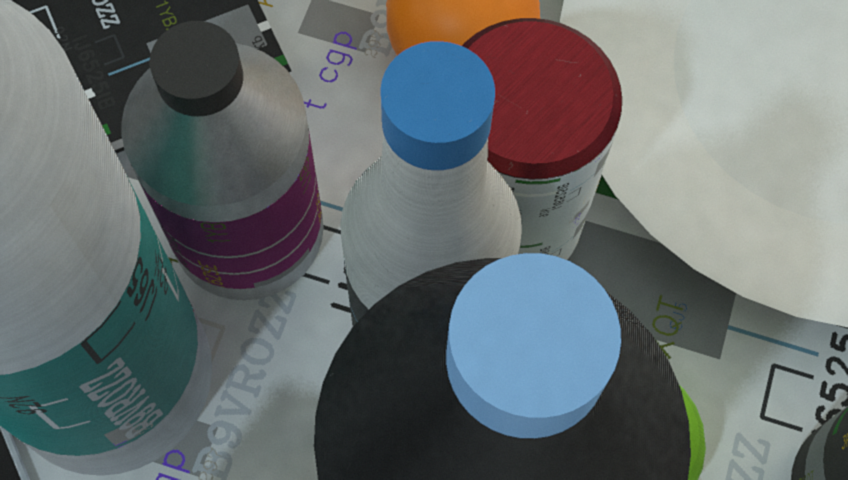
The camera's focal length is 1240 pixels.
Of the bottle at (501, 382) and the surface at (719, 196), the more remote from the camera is the surface at (719, 196).
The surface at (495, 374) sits 21.3 cm from the camera.
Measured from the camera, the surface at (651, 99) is 57.6 cm away.
